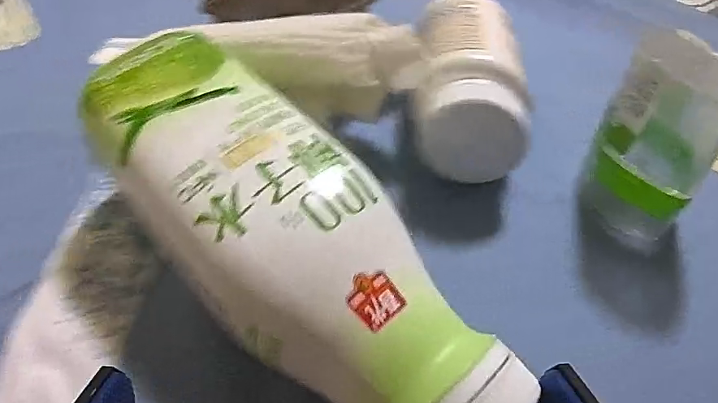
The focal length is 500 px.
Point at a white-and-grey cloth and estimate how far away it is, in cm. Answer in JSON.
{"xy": [74, 304], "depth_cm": 14.5}
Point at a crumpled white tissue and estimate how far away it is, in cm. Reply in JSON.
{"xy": [326, 61], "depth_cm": 15.1}
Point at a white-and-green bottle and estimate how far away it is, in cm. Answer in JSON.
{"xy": [285, 231], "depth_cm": 10.5}
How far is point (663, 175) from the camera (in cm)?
15.1
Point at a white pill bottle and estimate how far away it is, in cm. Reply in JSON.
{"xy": [468, 93], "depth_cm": 15.6}
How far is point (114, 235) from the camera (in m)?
0.162
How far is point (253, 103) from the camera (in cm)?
12.1
